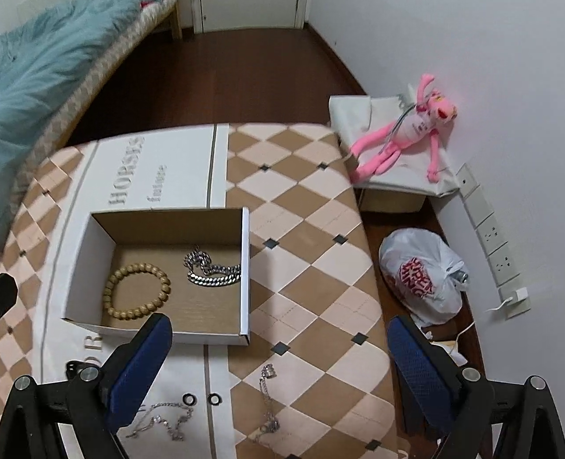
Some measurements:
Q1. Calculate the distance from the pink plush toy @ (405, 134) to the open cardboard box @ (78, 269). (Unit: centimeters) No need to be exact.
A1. roughly 85 centimeters

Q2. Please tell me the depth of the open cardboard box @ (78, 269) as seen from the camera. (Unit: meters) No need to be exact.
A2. 0.22 meters.

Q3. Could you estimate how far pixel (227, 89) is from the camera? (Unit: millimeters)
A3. It's about 1276 millimeters away.

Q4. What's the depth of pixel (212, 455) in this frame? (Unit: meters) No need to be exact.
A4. I'd say 0.19 meters.

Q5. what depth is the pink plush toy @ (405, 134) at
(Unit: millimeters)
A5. 739 millimeters or so.

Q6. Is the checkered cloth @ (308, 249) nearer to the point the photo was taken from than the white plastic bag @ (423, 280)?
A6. yes

